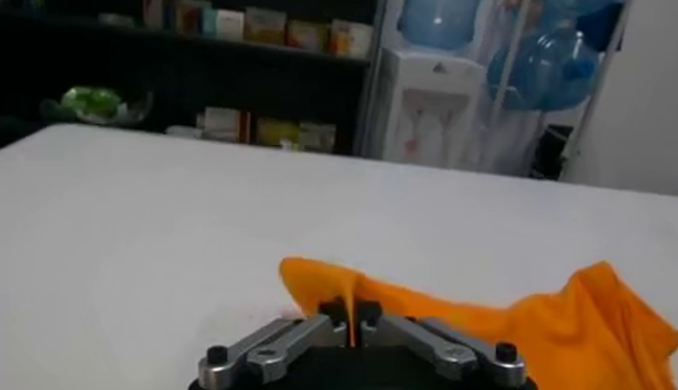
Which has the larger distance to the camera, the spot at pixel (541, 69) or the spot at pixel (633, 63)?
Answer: The spot at pixel (633, 63)
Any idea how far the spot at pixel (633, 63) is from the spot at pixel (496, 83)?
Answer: 0.72m
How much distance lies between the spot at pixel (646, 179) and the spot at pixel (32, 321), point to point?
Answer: 2.50m
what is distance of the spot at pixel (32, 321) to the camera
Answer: 0.27m
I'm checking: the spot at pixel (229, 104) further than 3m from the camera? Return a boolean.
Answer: False
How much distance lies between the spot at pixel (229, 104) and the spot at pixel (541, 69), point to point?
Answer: 1.18m
